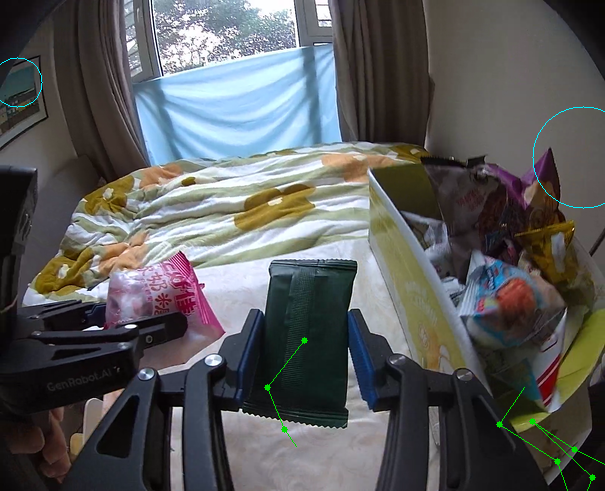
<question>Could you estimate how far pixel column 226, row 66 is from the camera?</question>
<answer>~37.2 inches</answer>
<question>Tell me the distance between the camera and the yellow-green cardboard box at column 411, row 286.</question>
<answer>~7.6 inches</answer>
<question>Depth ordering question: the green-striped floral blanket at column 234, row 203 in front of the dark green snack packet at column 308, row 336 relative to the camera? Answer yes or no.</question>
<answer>no</answer>
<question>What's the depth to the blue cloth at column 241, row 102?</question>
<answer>~44.4 inches</answer>
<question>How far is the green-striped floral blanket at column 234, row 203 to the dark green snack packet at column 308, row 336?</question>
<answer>~30.1 inches</answer>
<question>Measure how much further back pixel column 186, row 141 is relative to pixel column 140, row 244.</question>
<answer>~18.6 inches</answer>
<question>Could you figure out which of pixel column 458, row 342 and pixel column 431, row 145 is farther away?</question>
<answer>pixel column 431, row 145</answer>
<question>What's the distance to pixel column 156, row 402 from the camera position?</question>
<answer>~2.3 inches</answer>
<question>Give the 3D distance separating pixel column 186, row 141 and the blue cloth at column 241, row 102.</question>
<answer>~17.2 inches</answer>
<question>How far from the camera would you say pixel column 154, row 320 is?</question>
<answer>~4.4 inches</answer>
